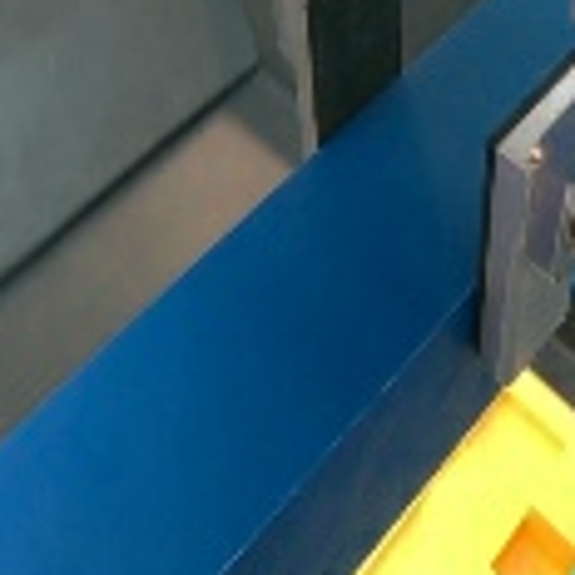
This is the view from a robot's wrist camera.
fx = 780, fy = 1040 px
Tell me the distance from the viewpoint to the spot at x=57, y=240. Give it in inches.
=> The camera is 21.1 in from the spot at x=57, y=240.
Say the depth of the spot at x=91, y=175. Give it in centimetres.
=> Roughly 54.4 cm.
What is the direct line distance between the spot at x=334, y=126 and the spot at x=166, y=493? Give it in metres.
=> 0.072 m or so.
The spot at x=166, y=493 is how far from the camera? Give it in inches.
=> It's 4.9 in away.
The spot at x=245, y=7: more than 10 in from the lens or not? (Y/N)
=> Y
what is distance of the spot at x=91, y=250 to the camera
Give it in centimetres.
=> 52.8 cm, roughly.
